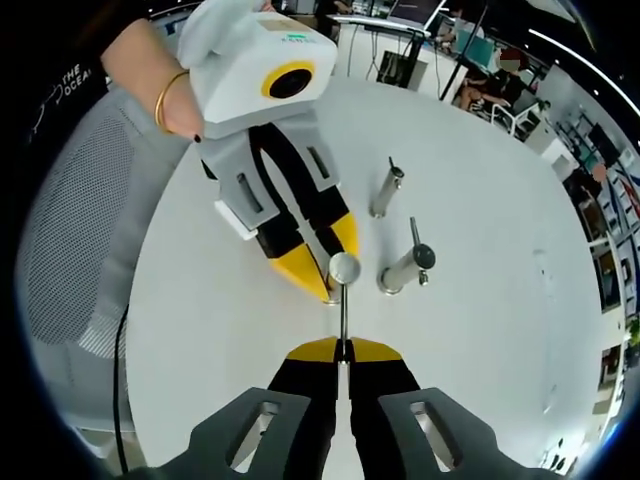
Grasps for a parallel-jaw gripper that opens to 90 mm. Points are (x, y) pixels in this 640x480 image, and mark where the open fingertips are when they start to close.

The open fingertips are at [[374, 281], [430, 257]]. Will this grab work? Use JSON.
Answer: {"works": true}

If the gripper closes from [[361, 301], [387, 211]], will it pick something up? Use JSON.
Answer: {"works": false, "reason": "slips"}

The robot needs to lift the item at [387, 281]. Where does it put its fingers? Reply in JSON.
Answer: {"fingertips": [[378, 268], [430, 271]]}

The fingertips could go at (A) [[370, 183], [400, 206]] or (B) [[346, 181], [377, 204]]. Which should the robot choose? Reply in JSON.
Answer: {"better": "A", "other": "slips"}

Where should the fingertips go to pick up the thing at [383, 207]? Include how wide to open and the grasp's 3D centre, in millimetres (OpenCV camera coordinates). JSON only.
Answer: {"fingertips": [[355, 191], [414, 196]], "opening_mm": 61, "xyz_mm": [51, -48, 194]}

